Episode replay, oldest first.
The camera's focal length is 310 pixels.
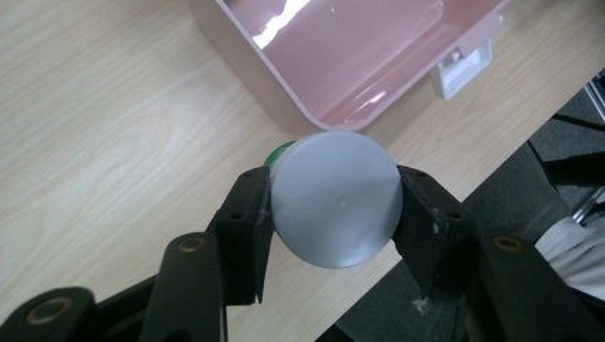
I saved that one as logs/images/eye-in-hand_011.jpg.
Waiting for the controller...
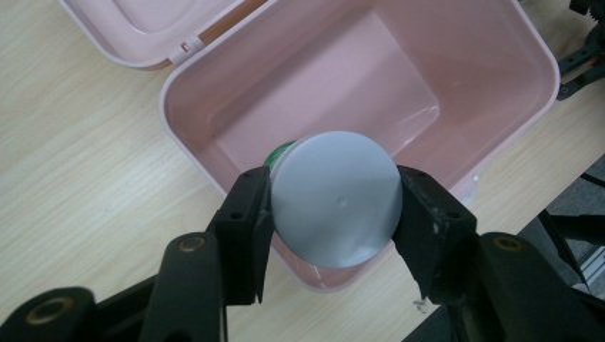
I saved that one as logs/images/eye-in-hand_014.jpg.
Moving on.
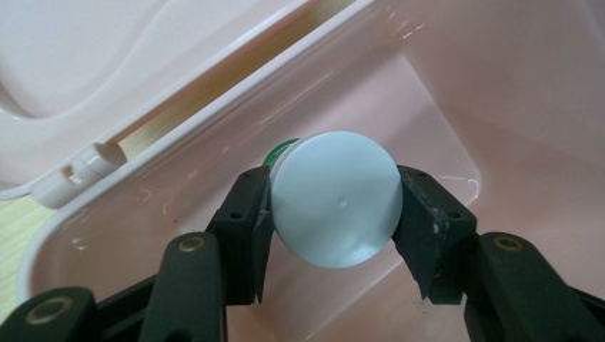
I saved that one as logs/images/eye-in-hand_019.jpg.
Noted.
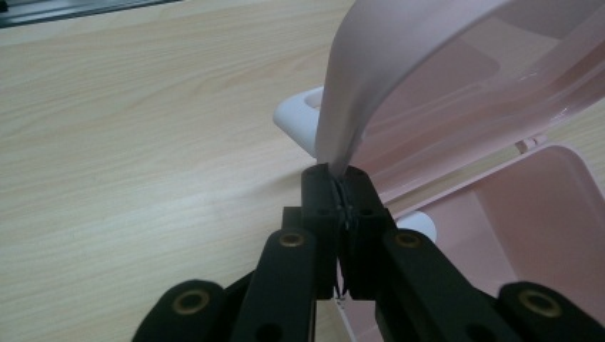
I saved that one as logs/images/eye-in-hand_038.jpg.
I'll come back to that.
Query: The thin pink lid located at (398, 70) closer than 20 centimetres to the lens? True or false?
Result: true
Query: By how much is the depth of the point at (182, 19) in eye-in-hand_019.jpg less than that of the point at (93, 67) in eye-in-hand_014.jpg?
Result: 16.9 centimetres
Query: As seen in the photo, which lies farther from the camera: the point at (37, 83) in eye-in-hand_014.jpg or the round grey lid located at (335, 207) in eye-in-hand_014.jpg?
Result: the point at (37, 83) in eye-in-hand_014.jpg
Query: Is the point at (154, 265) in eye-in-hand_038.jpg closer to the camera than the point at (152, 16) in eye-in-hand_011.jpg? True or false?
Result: false
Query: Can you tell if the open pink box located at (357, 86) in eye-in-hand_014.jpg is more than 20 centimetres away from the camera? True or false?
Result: true
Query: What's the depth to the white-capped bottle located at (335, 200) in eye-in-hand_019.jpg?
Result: approx. 8.4 centimetres
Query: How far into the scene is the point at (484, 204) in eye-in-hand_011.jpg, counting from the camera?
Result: approx. 41.5 centimetres
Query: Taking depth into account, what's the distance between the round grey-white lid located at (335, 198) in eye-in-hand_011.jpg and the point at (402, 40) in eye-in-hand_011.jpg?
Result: approx. 26.6 centimetres
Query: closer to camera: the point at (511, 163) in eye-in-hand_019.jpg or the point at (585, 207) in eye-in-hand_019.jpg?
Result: the point at (585, 207) in eye-in-hand_019.jpg
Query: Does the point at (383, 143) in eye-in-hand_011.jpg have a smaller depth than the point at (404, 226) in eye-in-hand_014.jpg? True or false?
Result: false
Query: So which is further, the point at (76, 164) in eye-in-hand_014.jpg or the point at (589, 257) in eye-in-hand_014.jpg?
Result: the point at (589, 257) in eye-in-hand_014.jpg
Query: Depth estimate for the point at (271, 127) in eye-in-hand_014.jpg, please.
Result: approx. 29.8 centimetres
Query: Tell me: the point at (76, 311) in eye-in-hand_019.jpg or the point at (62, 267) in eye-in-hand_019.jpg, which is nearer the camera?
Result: the point at (76, 311) in eye-in-hand_019.jpg
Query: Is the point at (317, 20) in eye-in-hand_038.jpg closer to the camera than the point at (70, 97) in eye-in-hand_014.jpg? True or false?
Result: false
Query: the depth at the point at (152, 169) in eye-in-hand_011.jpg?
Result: approx. 26.1 centimetres
